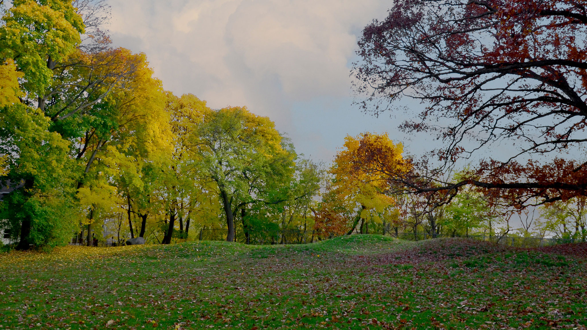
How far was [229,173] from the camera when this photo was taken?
25188 mm

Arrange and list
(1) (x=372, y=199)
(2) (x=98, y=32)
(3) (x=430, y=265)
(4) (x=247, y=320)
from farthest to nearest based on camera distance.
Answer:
(1) (x=372, y=199) > (2) (x=98, y=32) > (3) (x=430, y=265) > (4) (x=247, y=320)

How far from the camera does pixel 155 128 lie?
2409cm

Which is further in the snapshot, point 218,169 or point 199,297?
point 218,169

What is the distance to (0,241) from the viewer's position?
19.5 meters

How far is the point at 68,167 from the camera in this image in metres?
20.1

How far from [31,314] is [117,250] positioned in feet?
48.0

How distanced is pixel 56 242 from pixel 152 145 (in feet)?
25.9

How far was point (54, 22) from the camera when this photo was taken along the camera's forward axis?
18.0 m

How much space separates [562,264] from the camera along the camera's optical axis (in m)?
12.9

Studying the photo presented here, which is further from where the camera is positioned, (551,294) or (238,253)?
(238,253)

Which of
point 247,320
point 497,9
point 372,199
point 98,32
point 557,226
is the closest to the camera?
point 247,320

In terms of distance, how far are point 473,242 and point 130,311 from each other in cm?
1618

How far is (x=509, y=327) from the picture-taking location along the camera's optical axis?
6926mm

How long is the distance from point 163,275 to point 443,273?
33.3ft

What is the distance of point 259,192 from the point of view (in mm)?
28828

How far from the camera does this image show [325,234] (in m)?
31.5

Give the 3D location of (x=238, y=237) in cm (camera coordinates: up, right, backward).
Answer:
(-708, -530, -3525)

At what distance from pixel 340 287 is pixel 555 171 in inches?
319

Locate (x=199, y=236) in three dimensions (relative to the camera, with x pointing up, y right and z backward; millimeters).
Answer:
(-6335, -8258, -32062)

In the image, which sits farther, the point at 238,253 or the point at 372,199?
the point at 372,199

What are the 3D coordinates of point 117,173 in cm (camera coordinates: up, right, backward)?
(-55, -1108, -2294)

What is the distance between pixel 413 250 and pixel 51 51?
20478 mm
